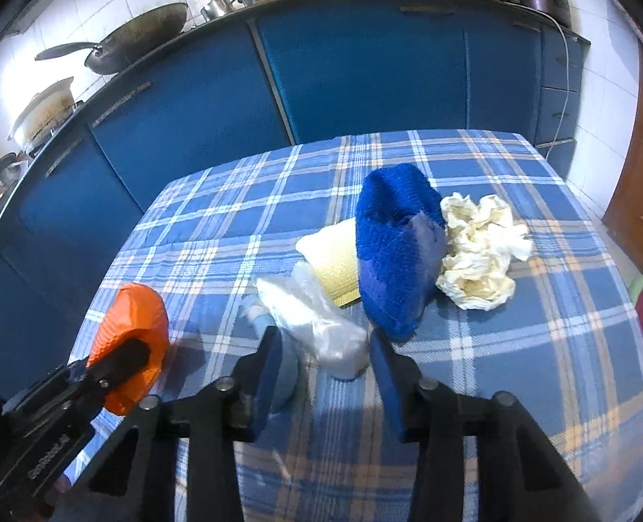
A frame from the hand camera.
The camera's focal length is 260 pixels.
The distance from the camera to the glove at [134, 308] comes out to 11.9 cm.
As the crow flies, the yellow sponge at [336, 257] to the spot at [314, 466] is 12.1 cm.
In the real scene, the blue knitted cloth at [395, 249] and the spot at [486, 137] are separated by 26.7 cm, point to point.
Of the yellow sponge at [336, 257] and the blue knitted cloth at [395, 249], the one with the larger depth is the yellow sponge.
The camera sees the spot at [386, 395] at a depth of 8.5 cm.
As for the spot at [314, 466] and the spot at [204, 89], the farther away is the spot at [204, 89].
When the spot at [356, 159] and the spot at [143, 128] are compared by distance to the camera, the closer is the spot at [356, 159].
